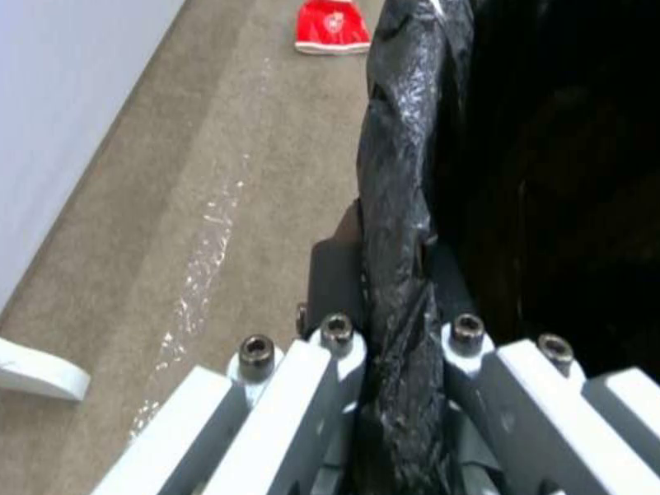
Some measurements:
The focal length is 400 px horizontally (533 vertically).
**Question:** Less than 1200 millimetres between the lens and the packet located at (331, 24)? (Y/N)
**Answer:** Y

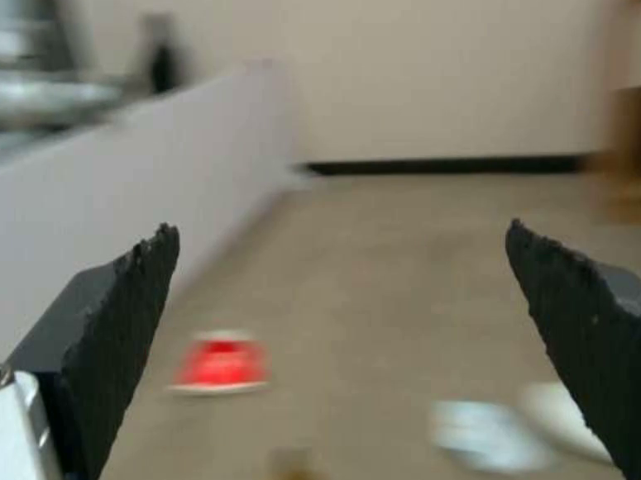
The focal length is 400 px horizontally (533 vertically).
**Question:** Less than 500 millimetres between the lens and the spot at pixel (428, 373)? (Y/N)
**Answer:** N

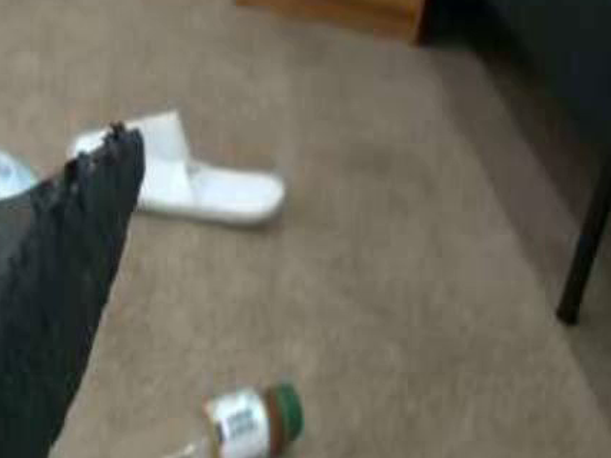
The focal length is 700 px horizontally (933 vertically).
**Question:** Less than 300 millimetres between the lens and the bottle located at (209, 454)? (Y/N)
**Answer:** N

